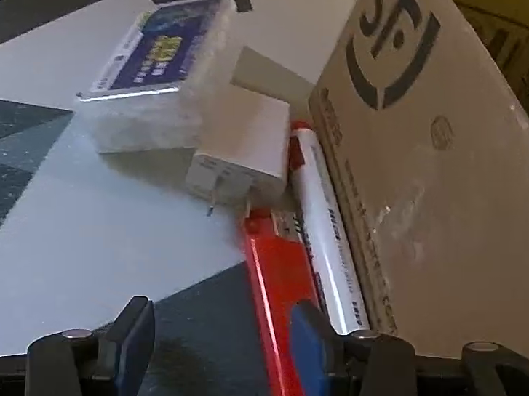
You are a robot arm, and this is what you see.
**Question:** To get to the cardboard box @ (458, 62) in this view, which way must the slim white tube slide, left or right?
**Answer:** right

**Question:** To bring the slim white tube over to the blue label, does the robot need to move it down or up in the image?
**Answer:** up

**Question:** Quick one: the white charger block @ (240, 158) narrower than 7cm?
**Answer:** yes

**Question:** Compared with the slim white tube, is the white charger block @ (240, 158) on the right or the left in the picture?
**Answer:** left

